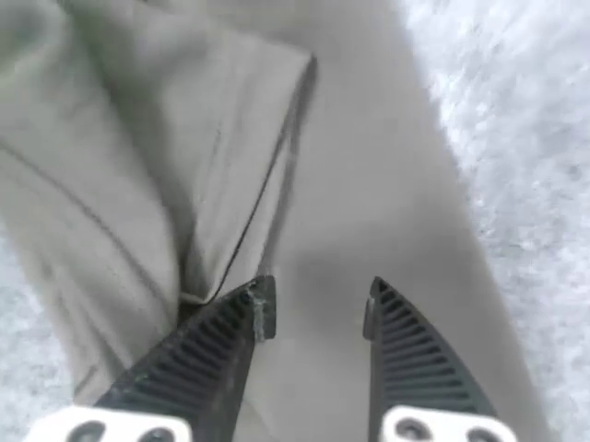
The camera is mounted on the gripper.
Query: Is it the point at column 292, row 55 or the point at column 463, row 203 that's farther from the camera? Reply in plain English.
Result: Of the two, the point at column 292, row 55 and the point at column 463, row 203, the farther is the point at column 463, row 203.
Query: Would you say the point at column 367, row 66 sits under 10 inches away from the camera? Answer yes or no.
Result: Yes.
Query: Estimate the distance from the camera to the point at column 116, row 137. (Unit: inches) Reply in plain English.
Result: The camera is separated from the point at column 116, row 137 by 4.9 inches.
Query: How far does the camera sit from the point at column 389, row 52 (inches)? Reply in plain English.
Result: The camera is separated from the point at column 389, row 52 by 5.0 inches.
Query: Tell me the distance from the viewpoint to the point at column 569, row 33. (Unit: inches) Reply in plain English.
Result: In this image, the depth of the point at column 569, row 33 is roughly 5.0 inches.
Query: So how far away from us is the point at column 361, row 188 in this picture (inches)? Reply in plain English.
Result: The depth of the point at column 361, row 188 is 5.5 inches.
